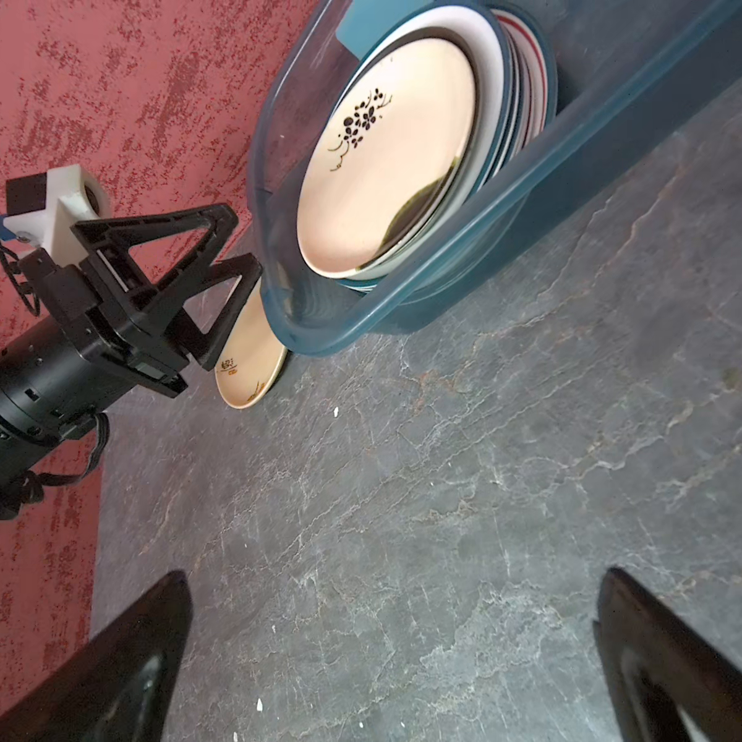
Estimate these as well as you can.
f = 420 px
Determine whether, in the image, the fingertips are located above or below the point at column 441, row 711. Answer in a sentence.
The fingertips appear above the point at column 441, row 711 in the image.

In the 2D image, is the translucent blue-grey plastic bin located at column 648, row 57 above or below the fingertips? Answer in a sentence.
The translucent blue-grey plastic bin located at column 648, row 57 appears above the fingertips in the 2D image.

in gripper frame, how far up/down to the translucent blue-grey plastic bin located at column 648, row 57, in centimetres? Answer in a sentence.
The TCP, moving up or down in the gripper's own frame to center on the translucent blue-grey plastic bin located at column 648, row 57, needs to go 11.0 cm up.

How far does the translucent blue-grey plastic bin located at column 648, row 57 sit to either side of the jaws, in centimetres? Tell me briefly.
Something like 8.9 cm right.

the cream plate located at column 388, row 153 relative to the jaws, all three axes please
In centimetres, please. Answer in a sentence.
0.5 cm right, 7.9 cm up and 25.2 cm forward to get there.

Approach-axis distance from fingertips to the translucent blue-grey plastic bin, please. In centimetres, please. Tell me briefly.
10.4 cm or so.

